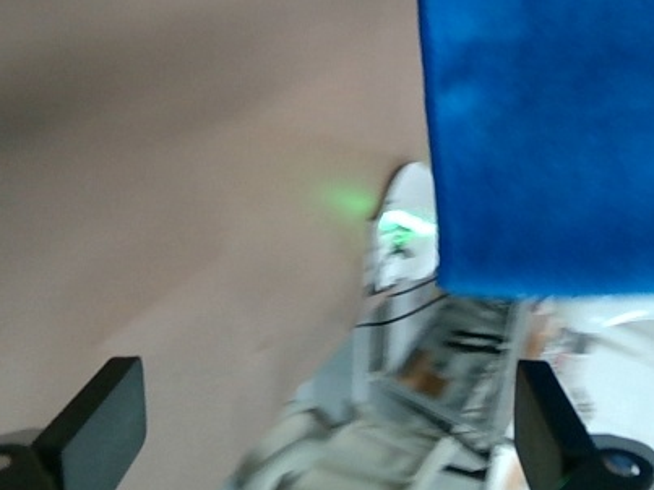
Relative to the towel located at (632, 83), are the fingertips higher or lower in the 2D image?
lower
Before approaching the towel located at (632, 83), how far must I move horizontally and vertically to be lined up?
11 cm right / 8 cm up
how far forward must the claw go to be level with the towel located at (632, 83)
9 cm
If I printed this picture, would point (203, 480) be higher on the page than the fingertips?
no
